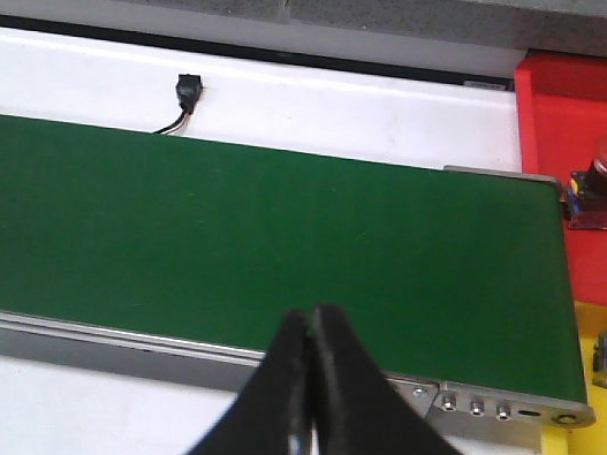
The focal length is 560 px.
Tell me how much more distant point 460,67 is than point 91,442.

That's about 16.6 centimeters.

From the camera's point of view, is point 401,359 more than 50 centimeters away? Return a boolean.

False

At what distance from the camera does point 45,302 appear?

Point 45,302 sits about 32.3 centimeters away.

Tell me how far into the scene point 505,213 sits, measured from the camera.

35.4 centimeters, roughly.

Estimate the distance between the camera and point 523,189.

36.4 centimeters or so.

